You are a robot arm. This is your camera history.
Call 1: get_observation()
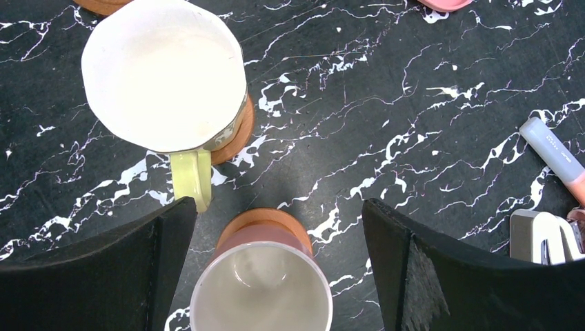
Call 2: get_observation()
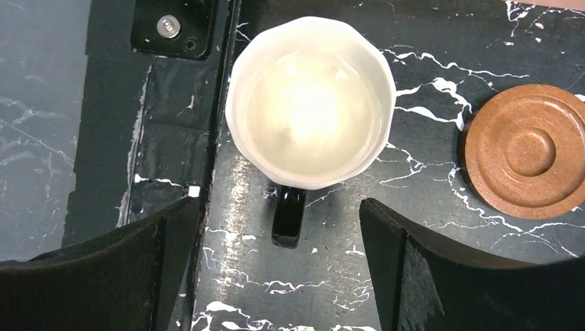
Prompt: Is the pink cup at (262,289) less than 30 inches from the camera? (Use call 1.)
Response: Yep.

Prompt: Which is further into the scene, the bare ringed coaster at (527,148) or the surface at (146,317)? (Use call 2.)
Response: The bare ringed coaster at (527,148).

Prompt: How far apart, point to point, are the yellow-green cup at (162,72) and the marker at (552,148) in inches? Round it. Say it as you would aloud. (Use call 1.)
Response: Fourteen inches.

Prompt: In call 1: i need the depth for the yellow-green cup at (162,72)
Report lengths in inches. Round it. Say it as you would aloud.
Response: Six inches.

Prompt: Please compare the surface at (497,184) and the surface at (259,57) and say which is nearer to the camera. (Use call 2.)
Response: The surface at (259,57).

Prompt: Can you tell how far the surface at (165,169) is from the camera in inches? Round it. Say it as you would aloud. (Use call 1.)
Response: Eleven inches.

